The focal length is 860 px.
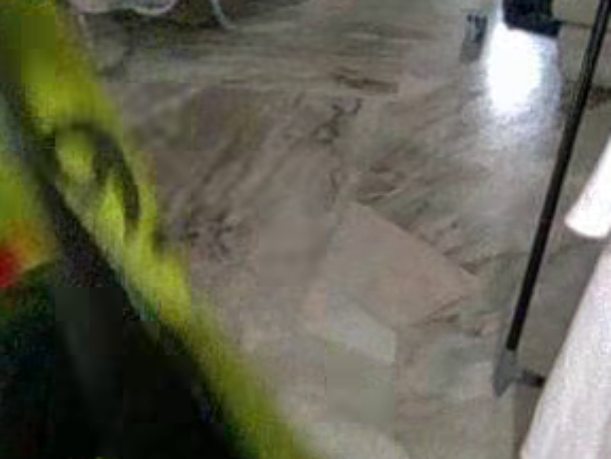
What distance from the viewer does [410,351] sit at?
1259 millimetres

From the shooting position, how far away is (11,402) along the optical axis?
70 mm

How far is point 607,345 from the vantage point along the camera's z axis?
76.1 centimetres

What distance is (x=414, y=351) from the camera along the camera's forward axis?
1.26 m

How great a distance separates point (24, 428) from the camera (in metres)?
0.07

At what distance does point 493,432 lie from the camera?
1.13 metres

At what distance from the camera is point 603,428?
0.77m

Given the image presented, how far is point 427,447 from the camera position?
1.11m

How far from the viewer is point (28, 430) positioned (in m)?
0.07
